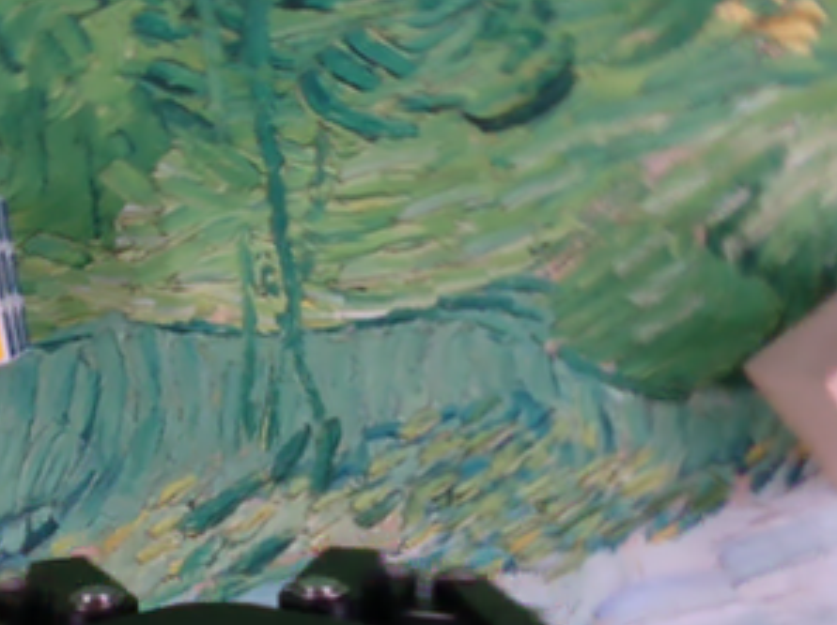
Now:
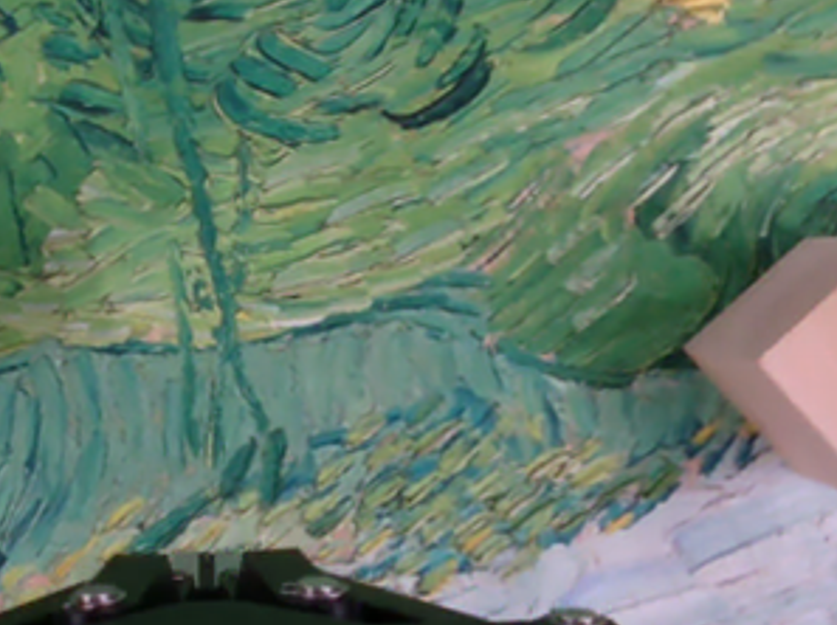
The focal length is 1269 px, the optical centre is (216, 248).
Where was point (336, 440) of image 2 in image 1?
[390, 433]
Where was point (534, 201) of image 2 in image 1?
[606, 213]
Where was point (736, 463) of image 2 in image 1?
[786, 483]
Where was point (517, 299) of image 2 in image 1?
[581, 308]
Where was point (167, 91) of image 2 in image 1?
[252, 76]
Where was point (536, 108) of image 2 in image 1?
[617, 122]
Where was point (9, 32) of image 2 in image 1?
[101, 5]
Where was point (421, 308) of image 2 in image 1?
[485, 309]
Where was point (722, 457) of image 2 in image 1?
[772, 476]
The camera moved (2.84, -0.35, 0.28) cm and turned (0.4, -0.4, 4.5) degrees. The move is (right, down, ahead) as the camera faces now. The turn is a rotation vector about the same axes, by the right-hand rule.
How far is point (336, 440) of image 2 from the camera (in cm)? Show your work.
Match in image 1: (390, 433)
Lens distortion: small
Corrected for the turn = (390, 433) rotated by (-0.4, 0.4, -4.5) degrees = (414, 428)
Shift in x = 414 − 336 = 78 px
Pixels from centre = 414 − 216 = 198 px
Depth = (focal length × move right − pixels from centre × move ahead) ÷ shift = (1269 × 2.84 − 198 × 0.28) ÷ 78 = (3603.96 − 55.44) ÷ 78 = 3548.52 ÷ 78 = 45.5 cm
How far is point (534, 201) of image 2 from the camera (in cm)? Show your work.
Match in image 1: (606, 213)
Lens distortion: small
Corrected for the turn = (606, 213) rotated by (-0.4, 0.4, -4.5) degrees = (612, 191)
Shift in x = 612 − 534 = 78 px
Pixels from centre = 612 − 216 = 396 px
Depth = (focal length × move right − pixels from centre × move ahead) ÷ shift = (1269 × 2.84 − 396 × 0.28) ÷ 78 = (3603.96 − 110.88) ÷ 78 = 3493.08 ÷ 78 = 44.8 cm
